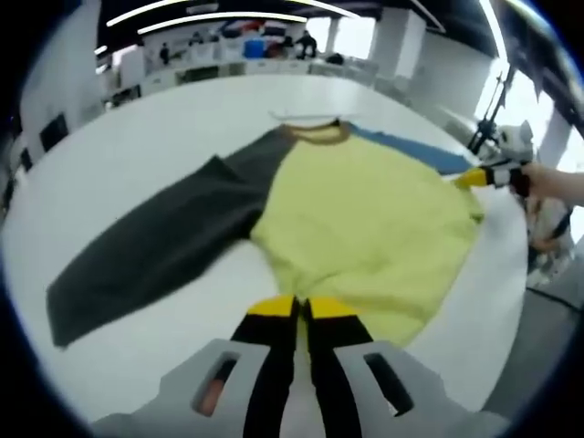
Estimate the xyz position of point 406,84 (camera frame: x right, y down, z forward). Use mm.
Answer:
(2132, -2568, 2807)

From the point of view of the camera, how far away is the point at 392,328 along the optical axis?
122 millimetres

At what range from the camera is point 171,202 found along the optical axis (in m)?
0.179

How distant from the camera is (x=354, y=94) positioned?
0.660m

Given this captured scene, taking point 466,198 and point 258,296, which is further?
point 466,198

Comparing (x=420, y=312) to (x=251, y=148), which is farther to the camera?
(x=251, y=148)

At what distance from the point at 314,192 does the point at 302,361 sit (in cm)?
16.6

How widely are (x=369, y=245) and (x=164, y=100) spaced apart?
702 mm

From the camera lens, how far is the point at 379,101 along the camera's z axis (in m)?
0.654

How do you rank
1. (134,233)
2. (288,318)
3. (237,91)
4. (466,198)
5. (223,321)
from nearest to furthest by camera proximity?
(288,318) → (223,321) → (134,233) → (466,198) → (237,91)

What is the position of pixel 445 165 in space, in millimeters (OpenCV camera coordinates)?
(343, -112, 352)

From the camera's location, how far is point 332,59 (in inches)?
87.42

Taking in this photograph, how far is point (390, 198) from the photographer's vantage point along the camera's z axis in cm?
22.9

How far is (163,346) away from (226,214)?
5.28 inches

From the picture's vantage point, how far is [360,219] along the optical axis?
0.647 ft

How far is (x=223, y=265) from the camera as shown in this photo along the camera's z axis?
148 mm

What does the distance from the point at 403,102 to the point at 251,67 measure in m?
2.514

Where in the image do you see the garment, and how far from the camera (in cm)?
(365,219), 19.8 cm
